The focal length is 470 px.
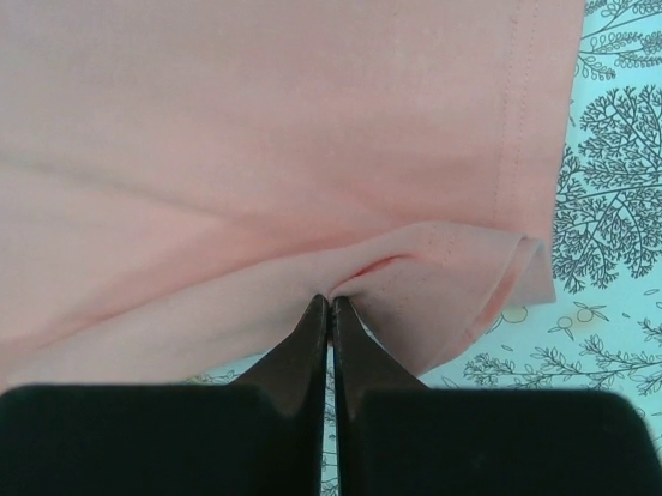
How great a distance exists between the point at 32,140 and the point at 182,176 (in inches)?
3.13

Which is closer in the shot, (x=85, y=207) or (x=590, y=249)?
(x=590, y=249)

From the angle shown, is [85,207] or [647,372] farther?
[85,207]

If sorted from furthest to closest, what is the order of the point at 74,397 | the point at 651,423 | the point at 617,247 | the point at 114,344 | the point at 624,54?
the point at 114,344 > the point at 651,423 > the point at 617,247 > the point at 624,54 > the point at 74,397

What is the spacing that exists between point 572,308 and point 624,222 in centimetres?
4.3

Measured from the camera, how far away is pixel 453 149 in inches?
7.79

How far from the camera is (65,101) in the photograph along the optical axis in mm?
221

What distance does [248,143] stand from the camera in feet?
0.696

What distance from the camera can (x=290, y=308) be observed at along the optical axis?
0.218m

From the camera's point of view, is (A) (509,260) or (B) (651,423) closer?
(A) (509,260)

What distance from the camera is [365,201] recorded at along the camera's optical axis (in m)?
0.211

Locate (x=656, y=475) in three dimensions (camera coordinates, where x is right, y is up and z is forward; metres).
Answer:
(0.021, -0.015, 0.030)

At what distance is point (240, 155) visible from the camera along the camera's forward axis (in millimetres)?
214

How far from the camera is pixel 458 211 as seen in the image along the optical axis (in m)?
0.204

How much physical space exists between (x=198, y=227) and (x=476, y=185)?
13.0cm

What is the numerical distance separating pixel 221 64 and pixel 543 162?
5.65 inches

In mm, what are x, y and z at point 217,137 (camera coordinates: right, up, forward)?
(-51, 50, 214)

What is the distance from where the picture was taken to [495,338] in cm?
21.9

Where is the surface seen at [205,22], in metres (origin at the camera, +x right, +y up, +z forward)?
(-0.054, 0.097, 0.200)

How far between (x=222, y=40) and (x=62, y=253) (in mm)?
139

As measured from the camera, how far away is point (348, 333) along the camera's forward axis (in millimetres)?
109

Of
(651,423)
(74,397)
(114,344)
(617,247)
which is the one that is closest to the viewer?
(74,397)

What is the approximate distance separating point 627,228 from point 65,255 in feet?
0.881
